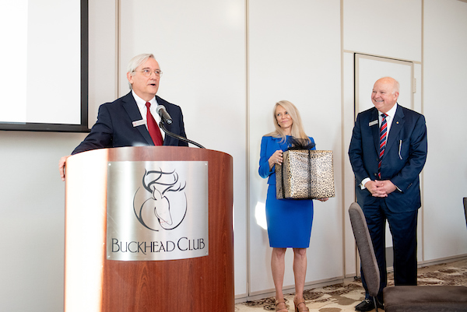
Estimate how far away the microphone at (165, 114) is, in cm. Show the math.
Edges: (158, 105), (170, 124)
Actual span across the line of sight ≈ 11.0 cm
Span in pixels = √((170 - 158)² + (124 - 105)²) = 22 px
Focal length ≈ 410 px
Distance = focal length · actual span / span in pixels = 410 · 11.0 / 22 = 205.0 cm
